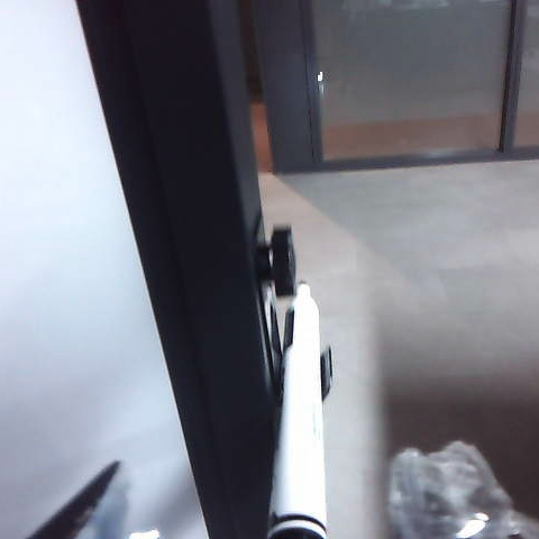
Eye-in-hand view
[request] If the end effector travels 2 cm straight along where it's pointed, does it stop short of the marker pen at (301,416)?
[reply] yes
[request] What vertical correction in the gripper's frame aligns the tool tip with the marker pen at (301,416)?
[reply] 3.5 cm down
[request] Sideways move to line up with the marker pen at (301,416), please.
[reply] 0.6 cm to the right
